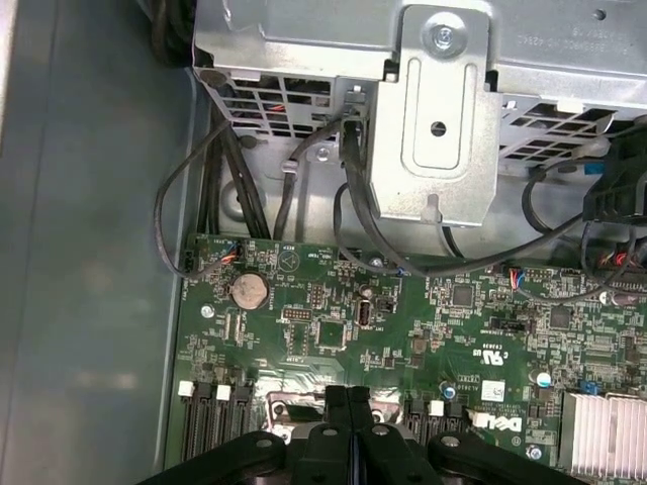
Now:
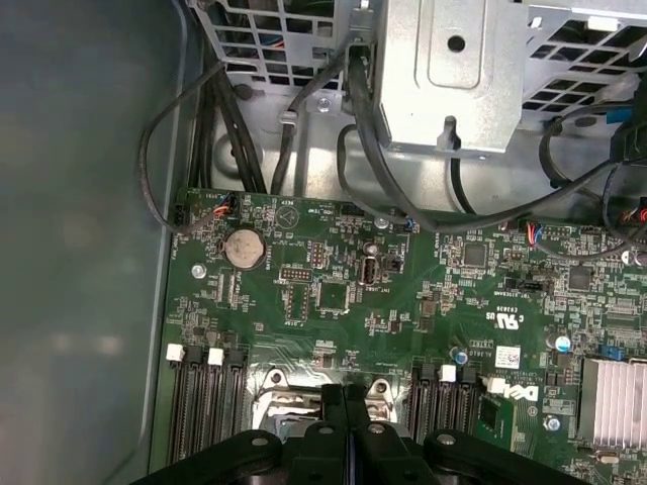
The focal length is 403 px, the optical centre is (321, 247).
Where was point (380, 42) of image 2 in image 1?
[371, 124]
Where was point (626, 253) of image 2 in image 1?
[603, 294]
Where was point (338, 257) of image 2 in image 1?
[335, 298]
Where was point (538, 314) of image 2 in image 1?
[521, 351]
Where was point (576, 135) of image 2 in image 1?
[559, 181]
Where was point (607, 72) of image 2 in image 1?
[580, 136]
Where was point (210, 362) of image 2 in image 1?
[218, 397]
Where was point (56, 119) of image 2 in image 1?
[87, 207]
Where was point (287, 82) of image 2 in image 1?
[289, 135]
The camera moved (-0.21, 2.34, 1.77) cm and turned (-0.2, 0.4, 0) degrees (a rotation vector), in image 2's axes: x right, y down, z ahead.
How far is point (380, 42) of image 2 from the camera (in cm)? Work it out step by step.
Match in image 1: (371, 124)
Lens distortion: small
Corrected for the turn = (371, 124) rotated by (0.2, -0.4, 0) degrees = (368, 123)
Disparity in y = 123 - 42 = 81 px
Pixels from centre = 123 - 247 = -124 px
Depth = (focal length · move down - pixels from centre · move ahead) / disparity = (403 · 2.34 - (-124) · 1.77) / 81 = (943.02 - (-219.48)) / 81 = 1162.5 / 81 = 14.4 cm
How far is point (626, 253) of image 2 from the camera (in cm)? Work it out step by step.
Match in image 1: (603, 294)
Lens distortion: small
Corrected for the turn = (603, 294) rotated by (0.2, -0.4, 0) degrees = (599, 292)
Disparity in y = 292 - 253 = 39 px
Pixels from centre = 292 - 247 = 45 px
Depth = (focal length · move down - pixels from centre · move ahead) / disparity = (403 · 2.34 - 45 · 1.77) / 39 = (943.02 - 79.65) / 39 = 863.37 / 39 = 22.1 cm
